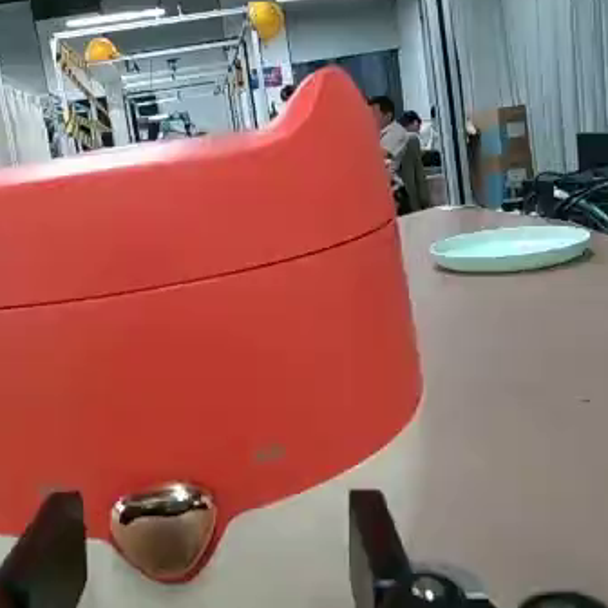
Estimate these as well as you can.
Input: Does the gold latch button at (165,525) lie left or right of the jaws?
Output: left
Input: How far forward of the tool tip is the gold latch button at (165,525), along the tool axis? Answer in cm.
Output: approximately 1.8 cm
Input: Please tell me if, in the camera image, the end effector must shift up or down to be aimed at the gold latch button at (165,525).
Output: down
